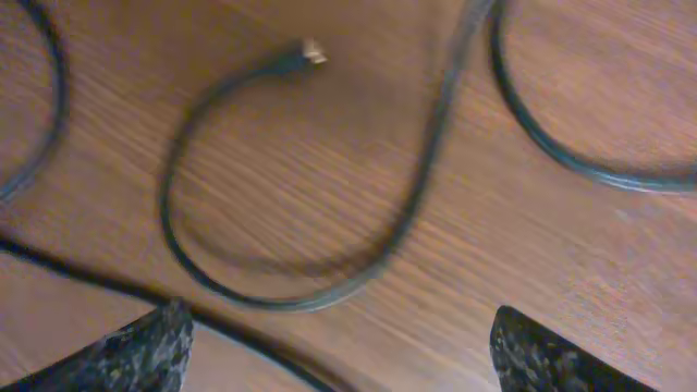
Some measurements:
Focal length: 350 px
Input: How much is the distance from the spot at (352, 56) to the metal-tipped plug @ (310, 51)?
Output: approximately 2.2 centimeters
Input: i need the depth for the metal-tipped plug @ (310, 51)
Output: approximately 18.3 centimeters
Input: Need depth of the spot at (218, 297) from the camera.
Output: approximately 18.5 centimeters
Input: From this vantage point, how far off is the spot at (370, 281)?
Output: approximately 17.2 centimeters
